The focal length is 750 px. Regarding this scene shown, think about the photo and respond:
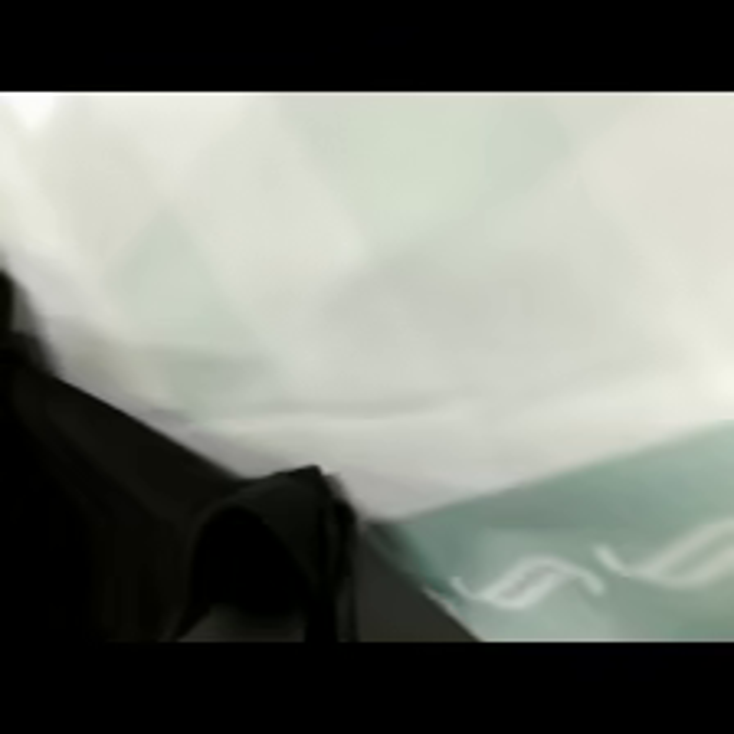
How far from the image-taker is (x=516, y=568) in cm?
15.0

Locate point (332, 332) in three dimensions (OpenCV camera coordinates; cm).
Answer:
(0.3, -1.5, 15.4)

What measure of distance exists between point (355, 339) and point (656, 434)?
0.06 metres

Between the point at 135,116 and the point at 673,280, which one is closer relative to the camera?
the point at 673,280

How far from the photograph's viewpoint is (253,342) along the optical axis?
171 mm

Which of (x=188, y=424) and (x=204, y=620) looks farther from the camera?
(x=188, y=424)

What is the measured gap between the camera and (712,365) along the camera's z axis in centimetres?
11.3

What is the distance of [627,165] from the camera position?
0.354ft

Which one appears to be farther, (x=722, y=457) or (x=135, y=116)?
(x=135, y=116)

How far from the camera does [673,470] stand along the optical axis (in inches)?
4.80

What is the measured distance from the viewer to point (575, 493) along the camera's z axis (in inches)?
5.26

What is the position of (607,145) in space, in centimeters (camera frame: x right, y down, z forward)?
(4.2, -3.8, 10.9)

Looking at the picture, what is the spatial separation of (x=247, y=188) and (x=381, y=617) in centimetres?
8.9

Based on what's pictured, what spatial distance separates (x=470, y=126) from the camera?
12.0 cm

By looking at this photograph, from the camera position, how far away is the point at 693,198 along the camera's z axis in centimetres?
10.5

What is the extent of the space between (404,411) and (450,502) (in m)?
0.02

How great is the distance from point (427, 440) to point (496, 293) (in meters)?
0.04

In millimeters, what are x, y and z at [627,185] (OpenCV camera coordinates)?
(45, -32, 109)

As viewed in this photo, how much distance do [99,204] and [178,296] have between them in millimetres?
31

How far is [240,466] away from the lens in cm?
19.5

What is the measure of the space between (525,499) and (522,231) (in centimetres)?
5.0
